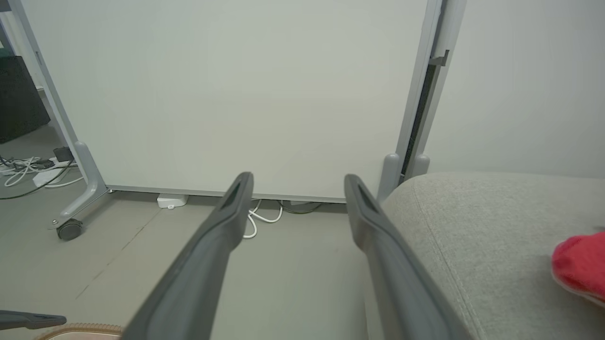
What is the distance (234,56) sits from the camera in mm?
537

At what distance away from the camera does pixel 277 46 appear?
51.8 centimetres

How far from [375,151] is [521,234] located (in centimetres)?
42.4

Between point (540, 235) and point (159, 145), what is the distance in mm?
815

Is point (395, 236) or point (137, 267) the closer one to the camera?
point (395, 236)

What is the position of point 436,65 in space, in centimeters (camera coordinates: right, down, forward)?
(30.5, -23.3, 51.1)

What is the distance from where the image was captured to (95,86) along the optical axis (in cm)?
60.4

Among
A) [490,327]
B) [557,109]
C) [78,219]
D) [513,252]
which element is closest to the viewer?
[490,327]

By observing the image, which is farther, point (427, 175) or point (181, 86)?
point (181, 86)

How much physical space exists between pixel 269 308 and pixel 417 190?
405 millimetres

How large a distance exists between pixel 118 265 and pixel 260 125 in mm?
527

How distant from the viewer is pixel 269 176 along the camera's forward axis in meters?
0.703

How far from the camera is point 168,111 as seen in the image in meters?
0.623

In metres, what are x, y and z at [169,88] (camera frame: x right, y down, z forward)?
(-0.336, -0.209, 0.589)

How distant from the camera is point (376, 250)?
73mm

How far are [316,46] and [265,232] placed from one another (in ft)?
1.718

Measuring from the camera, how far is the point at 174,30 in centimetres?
51.8

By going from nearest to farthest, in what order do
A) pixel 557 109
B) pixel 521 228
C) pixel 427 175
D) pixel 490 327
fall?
pixel 490 327
pixel 521 228
pixel 427 175
pixel 557 109

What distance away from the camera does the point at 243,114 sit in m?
0.610

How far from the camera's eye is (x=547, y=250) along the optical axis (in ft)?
0.652

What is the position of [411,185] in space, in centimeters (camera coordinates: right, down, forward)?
(16.9, 2.6, 35.0)

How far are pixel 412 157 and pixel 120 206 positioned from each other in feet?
3.189

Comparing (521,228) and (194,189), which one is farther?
(194,189)
